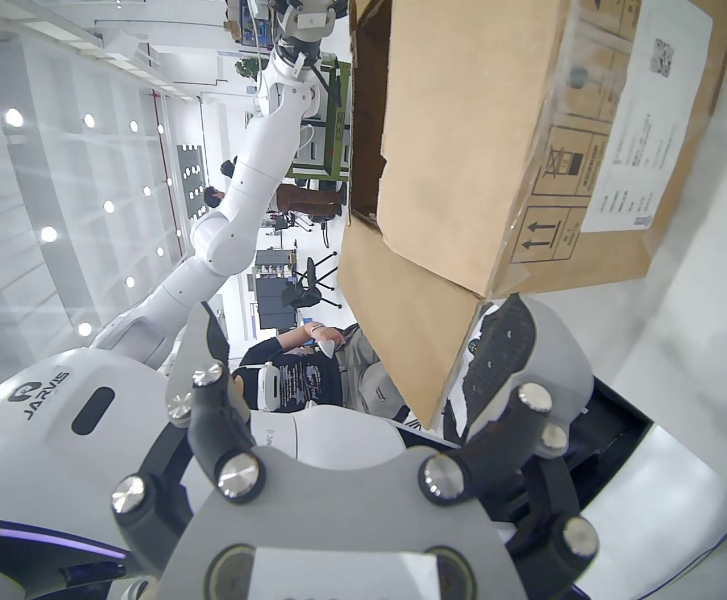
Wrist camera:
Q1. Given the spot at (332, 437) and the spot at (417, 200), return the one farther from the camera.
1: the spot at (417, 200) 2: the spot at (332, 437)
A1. 2

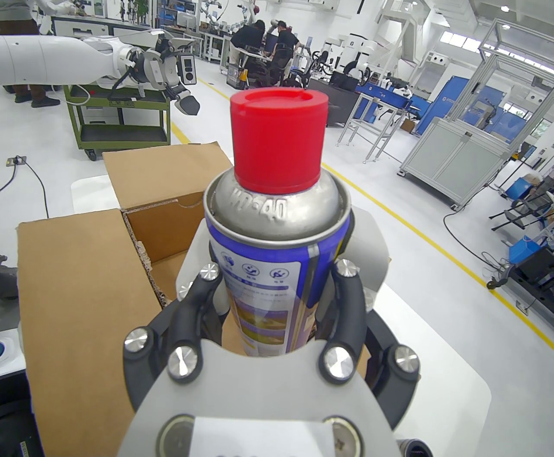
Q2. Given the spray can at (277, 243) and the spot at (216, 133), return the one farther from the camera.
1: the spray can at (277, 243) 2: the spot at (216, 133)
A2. 2

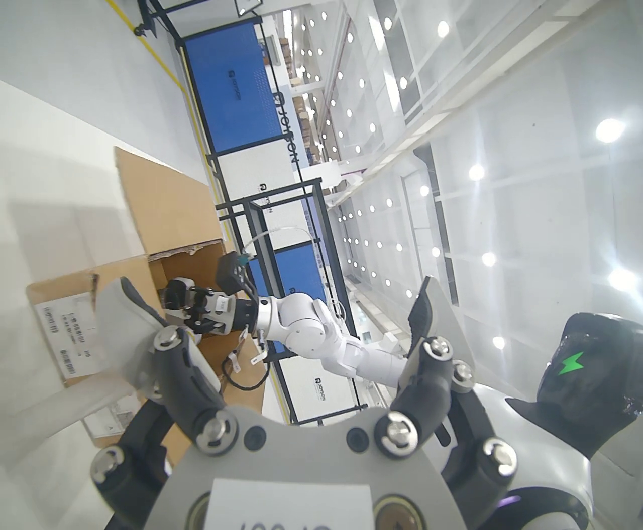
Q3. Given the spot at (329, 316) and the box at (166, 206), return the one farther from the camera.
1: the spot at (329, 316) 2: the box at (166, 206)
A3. 1

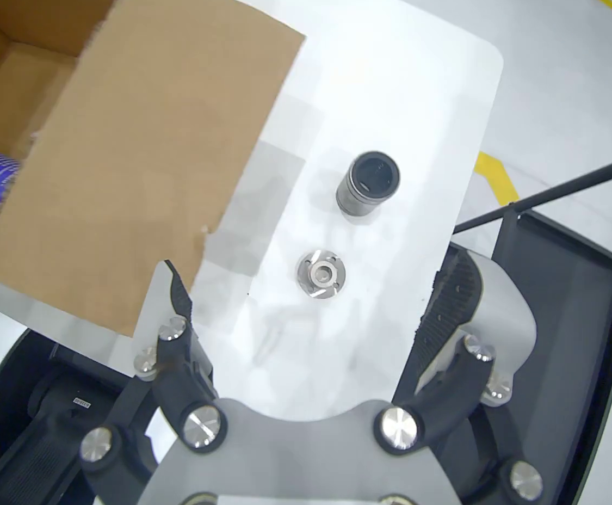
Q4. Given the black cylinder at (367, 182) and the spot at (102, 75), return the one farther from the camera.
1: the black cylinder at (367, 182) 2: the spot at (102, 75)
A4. 1

